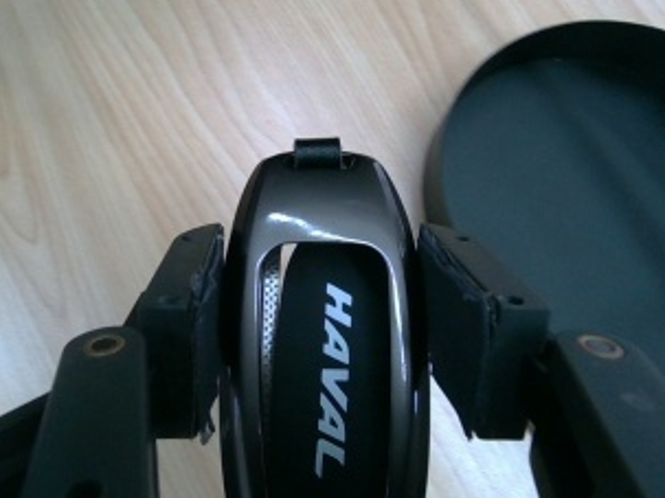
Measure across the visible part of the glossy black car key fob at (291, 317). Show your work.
Physical span ≈ 3.5 cm
Edges: (222, 317), (418, 317)
Span in pixels = 418 − 222 = 196 px
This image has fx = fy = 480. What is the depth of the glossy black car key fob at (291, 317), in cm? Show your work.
Depth = focal length × physical span / span in pixels = 480 × 3.5 / 196 = 8.6 cm
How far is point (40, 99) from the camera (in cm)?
24.9
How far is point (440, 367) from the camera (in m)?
0.085
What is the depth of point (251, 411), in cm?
8.2
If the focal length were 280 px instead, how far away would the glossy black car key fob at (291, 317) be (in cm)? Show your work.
Depth = focal length × physical span / span in pixels = 280 × 3.5 / 196 = 5.0 cm
